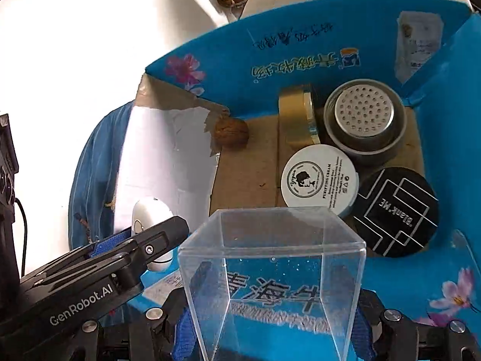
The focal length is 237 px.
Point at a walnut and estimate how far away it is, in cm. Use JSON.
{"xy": [230, 130], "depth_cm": 24.7}
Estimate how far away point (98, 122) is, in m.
0.49
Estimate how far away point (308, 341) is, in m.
0.14
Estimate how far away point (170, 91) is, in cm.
23.3
